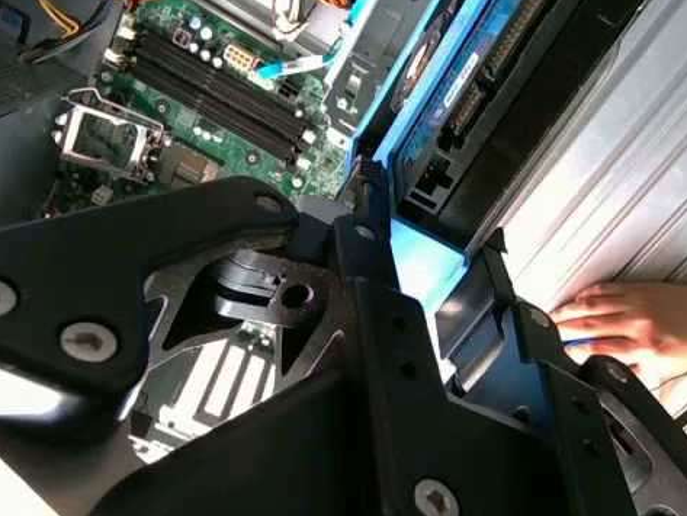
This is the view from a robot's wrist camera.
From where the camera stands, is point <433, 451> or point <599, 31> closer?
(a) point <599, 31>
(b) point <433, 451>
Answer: (b) point <433, 451>
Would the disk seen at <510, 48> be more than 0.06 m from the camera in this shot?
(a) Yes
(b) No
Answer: (a) Yes
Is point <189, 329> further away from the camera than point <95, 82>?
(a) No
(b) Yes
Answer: (a) No
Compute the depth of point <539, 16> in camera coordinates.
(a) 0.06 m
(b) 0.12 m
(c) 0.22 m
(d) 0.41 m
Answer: (b) 0.12 m
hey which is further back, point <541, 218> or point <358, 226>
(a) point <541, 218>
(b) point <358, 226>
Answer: (a) point <541, 218>
